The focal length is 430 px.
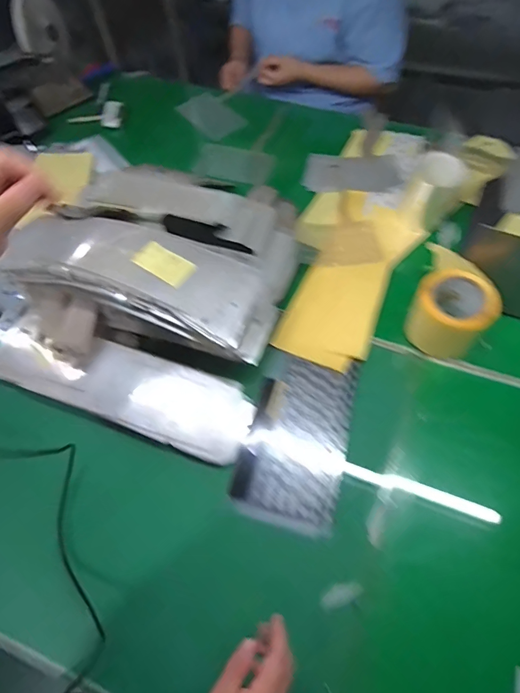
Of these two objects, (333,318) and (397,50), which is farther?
(397,50)

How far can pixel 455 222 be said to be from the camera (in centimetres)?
89.1

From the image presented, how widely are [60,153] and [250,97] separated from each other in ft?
1.694

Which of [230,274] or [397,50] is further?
[397,50]

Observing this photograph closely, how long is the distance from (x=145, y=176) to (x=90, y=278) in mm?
288

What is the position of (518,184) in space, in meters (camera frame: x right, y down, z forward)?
(0.612, -0.384, 1.008)

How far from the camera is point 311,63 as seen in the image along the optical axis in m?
1.163

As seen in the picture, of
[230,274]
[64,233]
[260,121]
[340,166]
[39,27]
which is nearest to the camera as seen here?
[230,274]

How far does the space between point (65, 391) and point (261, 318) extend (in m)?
0.356

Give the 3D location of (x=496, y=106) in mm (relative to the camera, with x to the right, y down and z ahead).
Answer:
(955, -968, 1718)

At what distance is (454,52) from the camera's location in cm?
162.1

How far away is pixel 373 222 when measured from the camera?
0.875 metres

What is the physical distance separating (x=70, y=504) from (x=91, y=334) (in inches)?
10.39

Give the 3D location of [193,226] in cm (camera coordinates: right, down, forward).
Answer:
(-11.4, -20.6, 72.9)

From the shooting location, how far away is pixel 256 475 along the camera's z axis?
0.636 meters

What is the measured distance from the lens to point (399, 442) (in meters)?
0.665

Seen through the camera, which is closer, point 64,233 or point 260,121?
point 64,233

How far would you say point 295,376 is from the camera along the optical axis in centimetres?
72.6

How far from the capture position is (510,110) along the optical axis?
1707 millimetres

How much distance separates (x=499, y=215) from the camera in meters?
0.869

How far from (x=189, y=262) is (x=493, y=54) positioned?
1.651 meters

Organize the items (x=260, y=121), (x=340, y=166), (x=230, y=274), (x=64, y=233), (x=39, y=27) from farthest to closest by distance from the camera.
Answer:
(x=39, y=27), (x=260, y=121), (x=340, y=166), (x=64, y=233), (x=230, y=274)

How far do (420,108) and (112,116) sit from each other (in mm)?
1349
